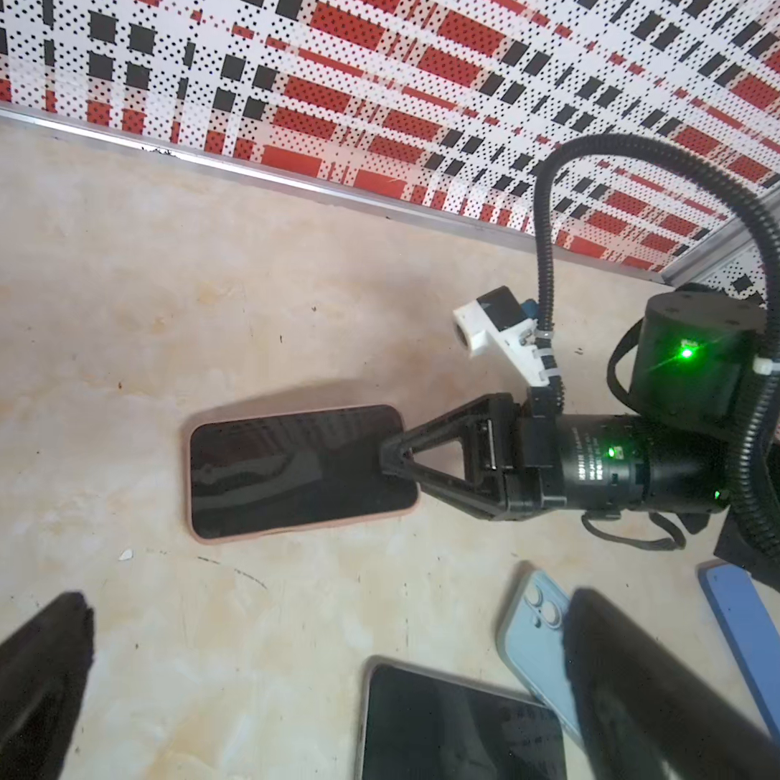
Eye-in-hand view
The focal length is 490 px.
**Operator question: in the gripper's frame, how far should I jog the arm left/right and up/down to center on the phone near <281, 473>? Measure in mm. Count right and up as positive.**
-28, -136

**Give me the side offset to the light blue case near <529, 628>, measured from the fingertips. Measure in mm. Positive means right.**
154

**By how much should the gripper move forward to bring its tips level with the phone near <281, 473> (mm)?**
202

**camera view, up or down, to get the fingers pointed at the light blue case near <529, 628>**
down

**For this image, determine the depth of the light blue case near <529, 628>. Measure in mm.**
363

